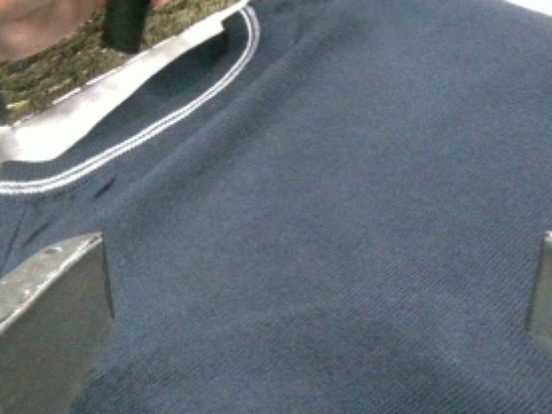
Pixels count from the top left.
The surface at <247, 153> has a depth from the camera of twenty-three centimetres.
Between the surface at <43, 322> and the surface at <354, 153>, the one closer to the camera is the surface at <43, 322>.
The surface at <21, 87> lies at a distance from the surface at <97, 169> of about ten centimetres.
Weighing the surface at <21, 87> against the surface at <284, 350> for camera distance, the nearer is the surface at <284, 350>.
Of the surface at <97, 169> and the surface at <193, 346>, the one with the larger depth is the surface at <97, 169>.
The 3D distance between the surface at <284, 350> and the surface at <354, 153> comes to ten centimetres.
